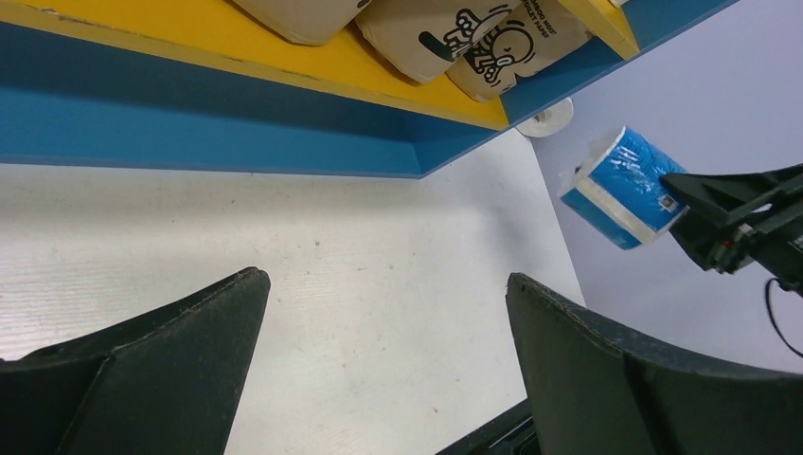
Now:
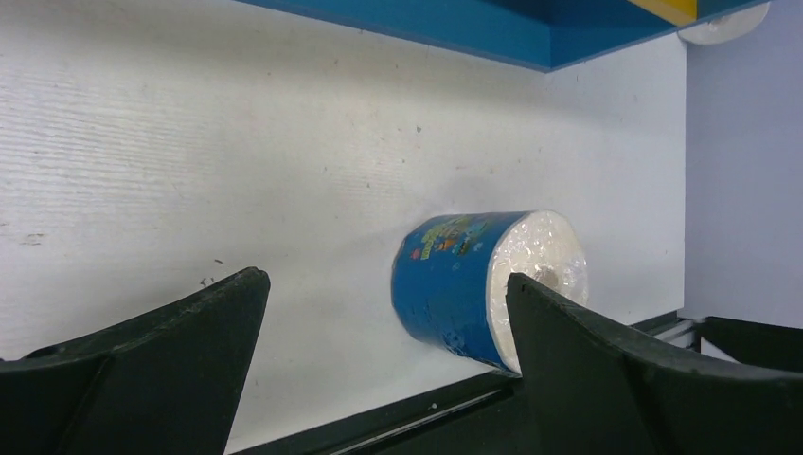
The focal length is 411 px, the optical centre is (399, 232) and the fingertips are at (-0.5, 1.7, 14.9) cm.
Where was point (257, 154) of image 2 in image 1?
[168, 291]
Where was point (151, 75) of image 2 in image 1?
[60, 240]
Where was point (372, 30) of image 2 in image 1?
[260, 172]
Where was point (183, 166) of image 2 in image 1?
[95, 315]
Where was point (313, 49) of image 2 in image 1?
[211, 195]
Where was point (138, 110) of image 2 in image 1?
[49, 272]
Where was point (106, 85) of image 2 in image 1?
[14, 257]
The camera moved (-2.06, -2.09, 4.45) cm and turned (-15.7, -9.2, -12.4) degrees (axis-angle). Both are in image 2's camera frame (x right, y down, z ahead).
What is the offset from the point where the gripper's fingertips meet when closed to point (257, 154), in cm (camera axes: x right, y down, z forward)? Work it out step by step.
Same point in image 1: (168, 291)
Lens distortion: small
Without the rotation = (168, 291) rotated by (15.7, 9.2, 12.4) degrees = (251, 137)
Shift in y = 137 - 154 = -17 px
Pixels from centre = 137 - 232 = -95 px
Depth = (focal length * move down - pixels from centre * move ahead) / shift = (411 * (-2.09) - (-95) * 4.45) / (-17) = (-858.99 - (-422.75)) / (-17) = -436.24 / (-17) = 25.7 cm
Right of the camera = (x - centre x) * depth / focal length = (257 - 399) * 25.7 / 411 = -8.9 cm
Down from the camera = (y - centre y) * depth / focal length = (154 - 232) * 25.7 / 411 = -4.9 cm
Offset = (right, down, depth) - fingertips = (-8.9, -4.9, 25.7) - (-0.5, 1.7, 14.9) = (-8.4, -6.6, 10.8) cm
Between the fingers? no
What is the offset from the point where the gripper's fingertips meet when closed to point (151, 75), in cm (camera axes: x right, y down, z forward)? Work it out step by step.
Same point in image 1: (60, 240)
Lens distortion: small, but the parallax is too slight for a reliable depth
Depth by eye ~ 22.7 cm
Right of the camera ~ -13.8 cm
Down from the camera ~ -8.8 cm
Offset = (right, down, depth) - fingertips = (-13.8, -8.8, 22.7) - (-0.5, 1.7, 14.9) = (-13.3, -10.5, 7.8) cm
Between the fingers? no
